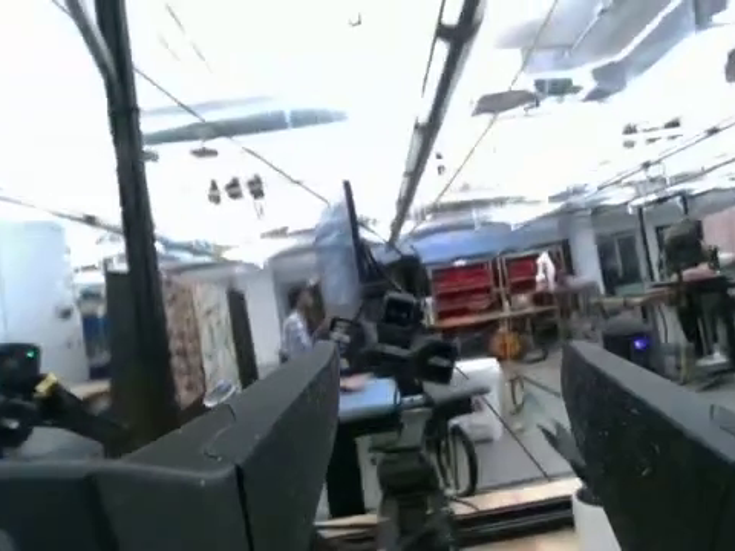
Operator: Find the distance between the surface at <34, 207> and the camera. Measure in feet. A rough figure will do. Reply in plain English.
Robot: I'd estimate 14 ft.
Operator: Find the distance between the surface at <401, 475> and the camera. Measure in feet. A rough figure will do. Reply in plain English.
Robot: I'd estimate 3 ft.
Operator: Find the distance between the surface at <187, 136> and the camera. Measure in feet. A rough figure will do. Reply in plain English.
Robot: I'd estimate 13 ft.
